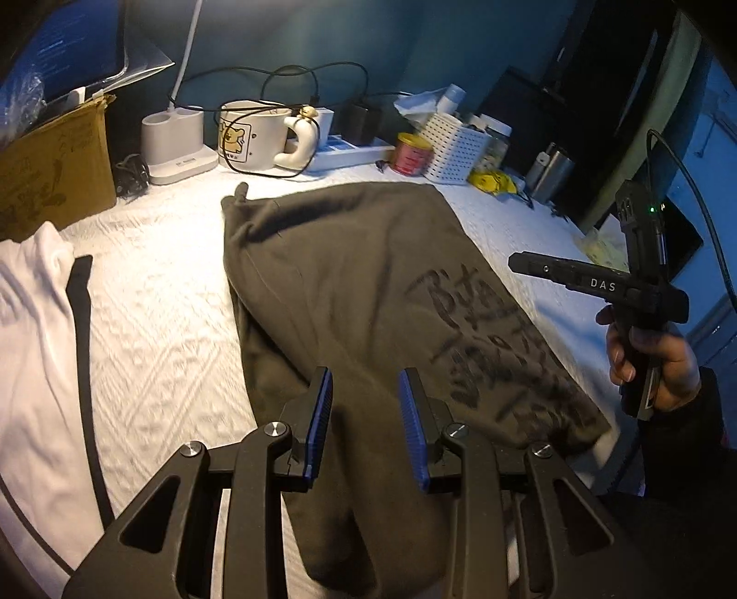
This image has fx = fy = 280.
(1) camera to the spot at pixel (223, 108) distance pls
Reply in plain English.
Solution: The spot at pixel (223, 108) sits about 249 mm away.
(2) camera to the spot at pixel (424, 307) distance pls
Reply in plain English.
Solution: The spot at pixel (424, 307) sits about 224 mm away.
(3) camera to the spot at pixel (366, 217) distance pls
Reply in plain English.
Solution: The spot at pixel (366, 217) sits about 270 mm away.
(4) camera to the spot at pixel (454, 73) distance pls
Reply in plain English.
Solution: The spot at pixel (454, 73) sits about 337 mm away.
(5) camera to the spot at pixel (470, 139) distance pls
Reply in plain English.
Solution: The spot at pixel (470, 139) sits about 387 mm away.
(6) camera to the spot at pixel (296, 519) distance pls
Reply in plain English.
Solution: The spot at pixel (296, 519) sits about 115 mm away.
